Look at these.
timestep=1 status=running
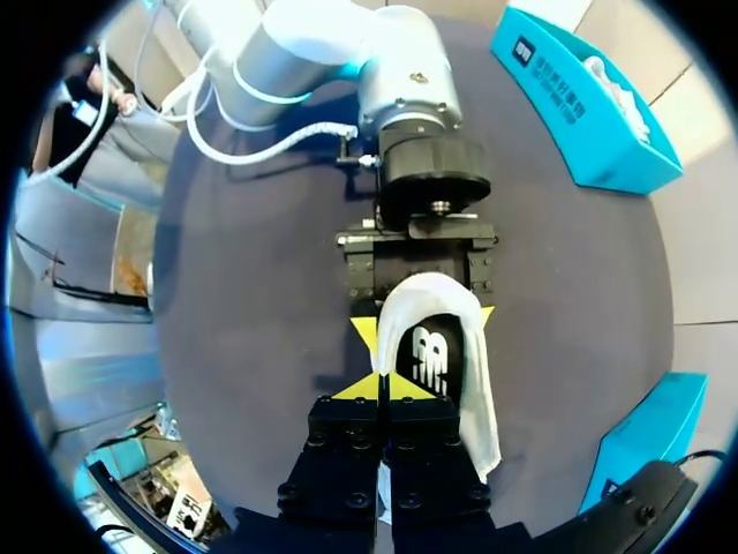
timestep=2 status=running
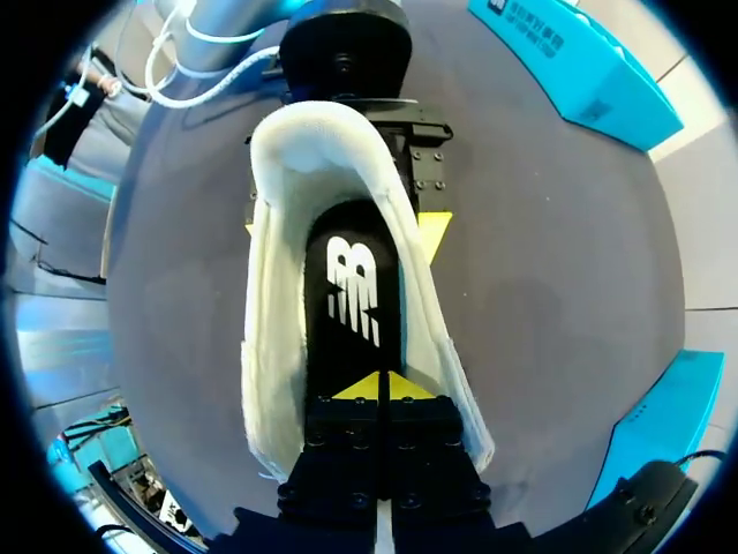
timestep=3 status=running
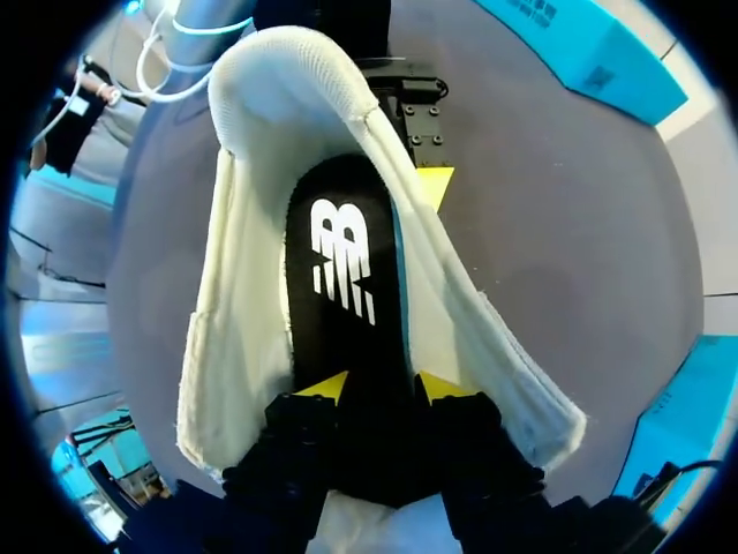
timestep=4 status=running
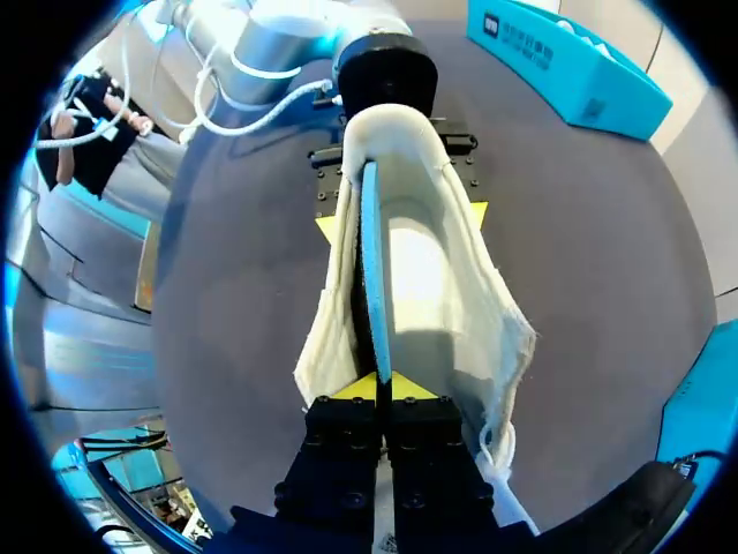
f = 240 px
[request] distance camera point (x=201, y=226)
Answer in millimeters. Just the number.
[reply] 241
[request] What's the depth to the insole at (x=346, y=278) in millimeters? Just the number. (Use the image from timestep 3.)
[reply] 110
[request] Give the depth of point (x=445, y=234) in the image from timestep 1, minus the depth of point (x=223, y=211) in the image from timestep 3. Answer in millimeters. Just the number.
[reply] 114
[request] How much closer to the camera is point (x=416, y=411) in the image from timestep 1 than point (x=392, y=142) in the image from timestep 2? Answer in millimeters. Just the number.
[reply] 63
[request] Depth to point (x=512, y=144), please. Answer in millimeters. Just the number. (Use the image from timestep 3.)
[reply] 153
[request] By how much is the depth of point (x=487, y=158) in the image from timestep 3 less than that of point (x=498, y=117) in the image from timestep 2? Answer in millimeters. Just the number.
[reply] 37
